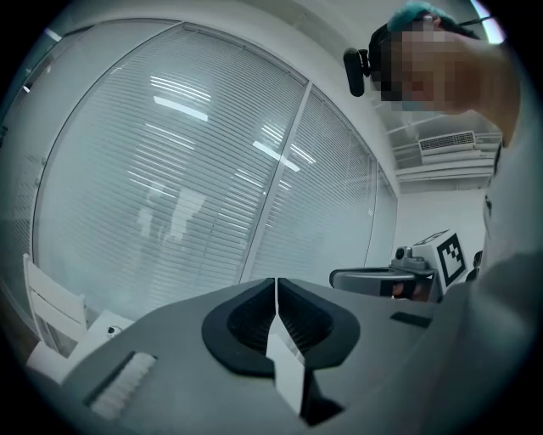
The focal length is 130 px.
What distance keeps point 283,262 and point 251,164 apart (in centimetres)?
46.9

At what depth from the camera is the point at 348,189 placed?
2.773 ft

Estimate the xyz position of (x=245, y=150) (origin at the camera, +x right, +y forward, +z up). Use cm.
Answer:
(-11.3, 49.6, 27.9)

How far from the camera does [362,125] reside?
1.019 meters

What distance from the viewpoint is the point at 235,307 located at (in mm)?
57

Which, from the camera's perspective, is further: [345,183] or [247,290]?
[345,183]

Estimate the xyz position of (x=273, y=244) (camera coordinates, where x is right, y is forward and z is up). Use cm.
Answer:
(0.5, 56.8, -12.2)

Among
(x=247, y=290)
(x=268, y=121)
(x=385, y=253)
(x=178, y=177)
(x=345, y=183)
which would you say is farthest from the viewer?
(x=385, y=253)

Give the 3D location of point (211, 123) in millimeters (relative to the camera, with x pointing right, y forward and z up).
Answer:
(-246, 422, 380)

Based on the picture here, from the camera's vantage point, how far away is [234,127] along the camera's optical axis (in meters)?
0.468

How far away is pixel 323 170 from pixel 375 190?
854 millimetres

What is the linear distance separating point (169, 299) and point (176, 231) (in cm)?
28.1

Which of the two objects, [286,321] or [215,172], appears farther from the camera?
[215,172]

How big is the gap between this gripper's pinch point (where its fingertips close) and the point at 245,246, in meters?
0.427

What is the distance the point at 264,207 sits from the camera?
53.3 centimetres

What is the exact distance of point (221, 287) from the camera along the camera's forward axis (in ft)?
1.549

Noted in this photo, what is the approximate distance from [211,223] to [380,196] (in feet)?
5.364

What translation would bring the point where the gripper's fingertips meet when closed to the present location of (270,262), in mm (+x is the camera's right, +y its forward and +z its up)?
(-19, 453, -151)

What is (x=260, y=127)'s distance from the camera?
51.9 centimetres

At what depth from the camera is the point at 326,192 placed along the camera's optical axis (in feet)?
2.379

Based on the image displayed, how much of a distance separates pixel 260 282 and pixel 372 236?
1.397 m

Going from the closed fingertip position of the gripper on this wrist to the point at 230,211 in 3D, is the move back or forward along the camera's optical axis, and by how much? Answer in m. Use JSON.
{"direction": "forward", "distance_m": 0.374}

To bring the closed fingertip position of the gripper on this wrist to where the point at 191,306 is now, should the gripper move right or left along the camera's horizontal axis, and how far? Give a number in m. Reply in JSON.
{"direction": "left", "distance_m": 0.053}

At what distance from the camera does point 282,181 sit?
58.6 centimetres

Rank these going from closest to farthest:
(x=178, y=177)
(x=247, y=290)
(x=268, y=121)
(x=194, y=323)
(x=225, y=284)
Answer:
(x=194, y=323), (x=247, y=290), (x=178, y=177), (x=225, y=284), (x=268, y=121)

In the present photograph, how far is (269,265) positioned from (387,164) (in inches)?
79.69

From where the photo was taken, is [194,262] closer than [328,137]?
Yes
